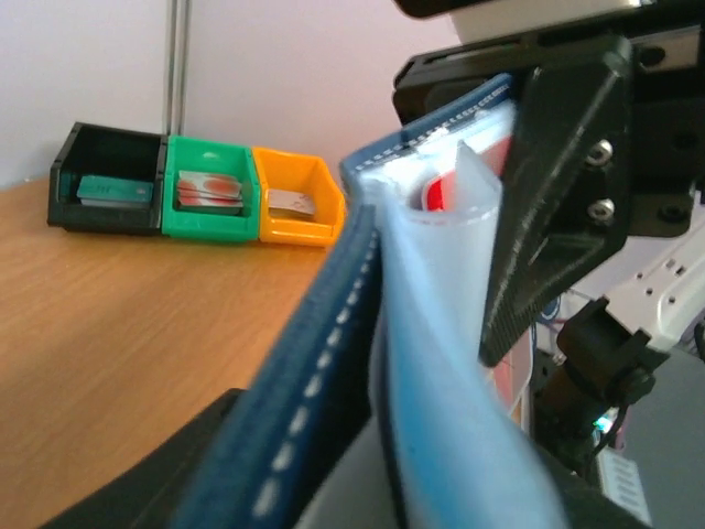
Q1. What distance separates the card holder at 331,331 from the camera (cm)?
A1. 6.1 cm

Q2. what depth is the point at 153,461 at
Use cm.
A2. 6.3 cm

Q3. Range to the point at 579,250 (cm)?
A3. 13.1 cm

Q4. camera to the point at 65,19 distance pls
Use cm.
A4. 56.9 cm

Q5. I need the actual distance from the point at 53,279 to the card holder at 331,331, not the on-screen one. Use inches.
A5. 20.0 in

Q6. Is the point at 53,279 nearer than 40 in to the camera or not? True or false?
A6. true

